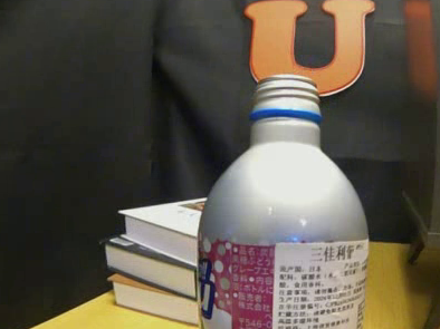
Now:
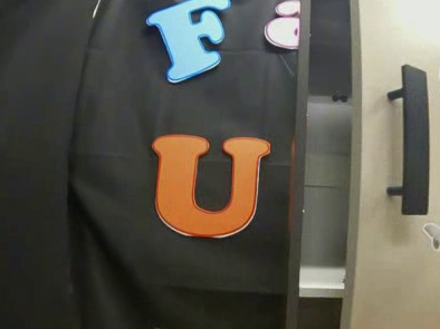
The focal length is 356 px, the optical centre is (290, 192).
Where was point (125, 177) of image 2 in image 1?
[216, 43]
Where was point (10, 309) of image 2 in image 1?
[72, 187]
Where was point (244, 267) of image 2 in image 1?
[352, 130]
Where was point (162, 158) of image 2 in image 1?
[256, 22]
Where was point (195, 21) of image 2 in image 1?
out of view
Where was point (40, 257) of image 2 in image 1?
[115, 128]
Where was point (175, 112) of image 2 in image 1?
out of view
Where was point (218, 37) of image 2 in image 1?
out of view
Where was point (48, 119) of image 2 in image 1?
out of view
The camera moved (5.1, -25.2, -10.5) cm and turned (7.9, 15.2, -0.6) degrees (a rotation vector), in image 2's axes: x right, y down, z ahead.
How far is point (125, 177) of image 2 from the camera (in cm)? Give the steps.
Same point in image 1: (216, 43)
Lens distortion: too large to triangulate
Depth by eye ≈ 84.6 cm
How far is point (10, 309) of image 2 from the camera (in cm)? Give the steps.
Same point in image 1: (72, 187)
Lens distortion: too large to triangulate
Depth by eye ≈ 60.4 cm
